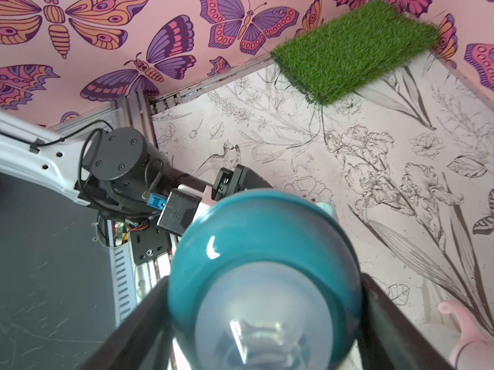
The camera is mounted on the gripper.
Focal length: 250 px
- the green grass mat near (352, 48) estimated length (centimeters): 34.2
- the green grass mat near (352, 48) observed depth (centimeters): 59.7
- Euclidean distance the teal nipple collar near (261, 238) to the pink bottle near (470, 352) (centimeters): 33.3
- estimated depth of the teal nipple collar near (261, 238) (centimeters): 7.1
